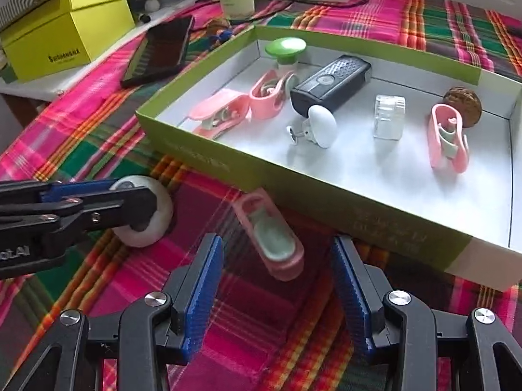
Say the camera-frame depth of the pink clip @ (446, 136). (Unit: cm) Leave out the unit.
16

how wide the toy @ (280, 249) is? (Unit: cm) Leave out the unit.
2

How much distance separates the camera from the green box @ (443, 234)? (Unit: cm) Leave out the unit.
10

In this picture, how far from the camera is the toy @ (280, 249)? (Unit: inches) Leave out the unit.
5

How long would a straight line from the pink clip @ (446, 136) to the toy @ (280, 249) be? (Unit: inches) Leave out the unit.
5

